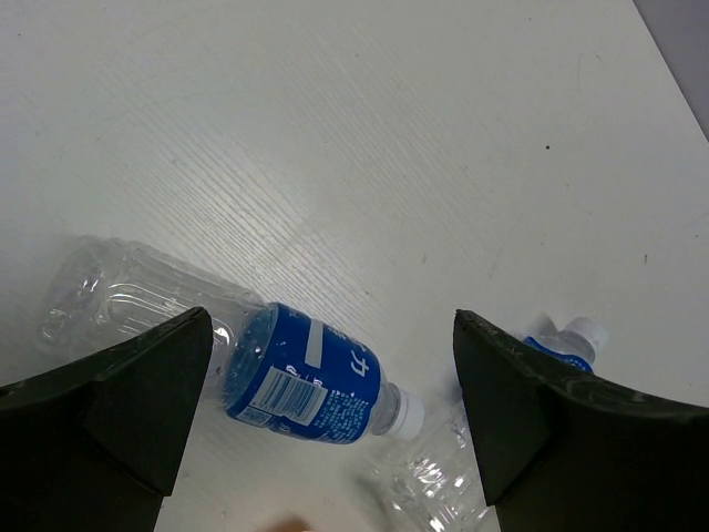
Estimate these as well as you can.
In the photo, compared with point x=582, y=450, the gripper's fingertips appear higher.
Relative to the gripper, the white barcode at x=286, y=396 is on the left.
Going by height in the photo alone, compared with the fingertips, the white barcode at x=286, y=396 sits lower.
